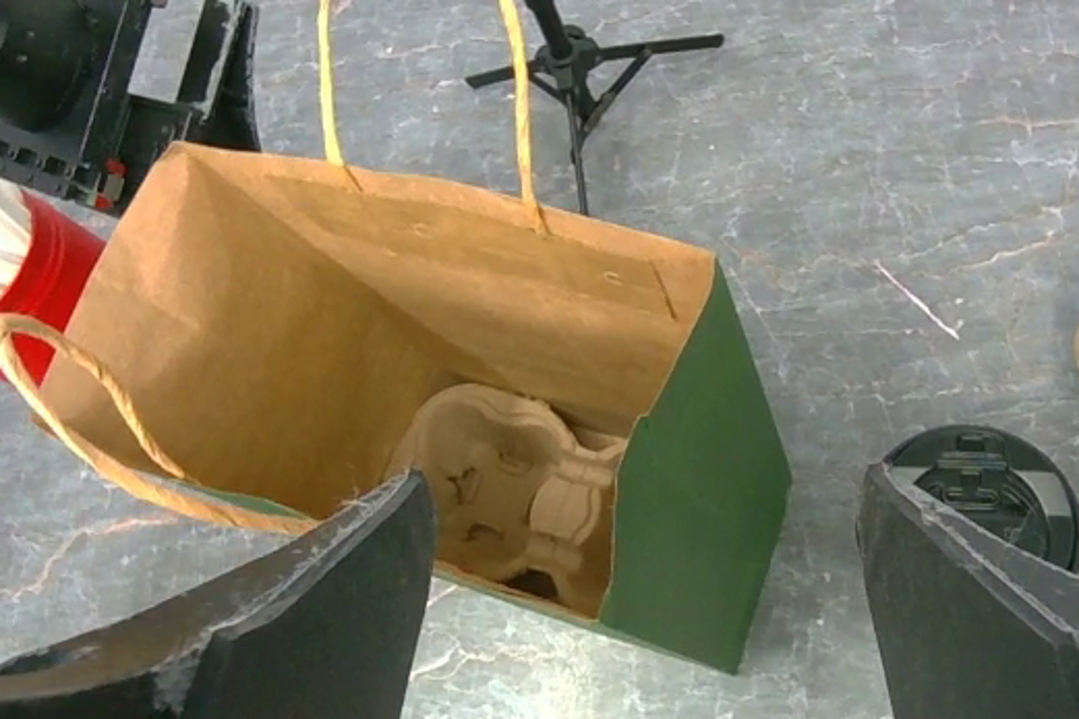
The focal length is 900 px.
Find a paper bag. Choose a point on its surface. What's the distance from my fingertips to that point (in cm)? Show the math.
Where the fingertips would meet: pixel (644, 493), depth ≈ 15.0 cm
Paper bag: pixel (313, 291), depth ≈ 39.4 cm
Forward = object depth − fingertip depth = 39.4 − 15.0 = 24.4 cm
Right of the fingertips ≈ -14.9 cm
Down from the fingertips ≈ -6.2 cm
Straight-line distance = √(forward² + right² + down²) = √(24.4² + (-14.9)² + (-6.2)²) = 29.3 cm
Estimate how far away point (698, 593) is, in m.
0.373
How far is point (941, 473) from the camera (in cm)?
37.2
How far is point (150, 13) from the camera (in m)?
0.352
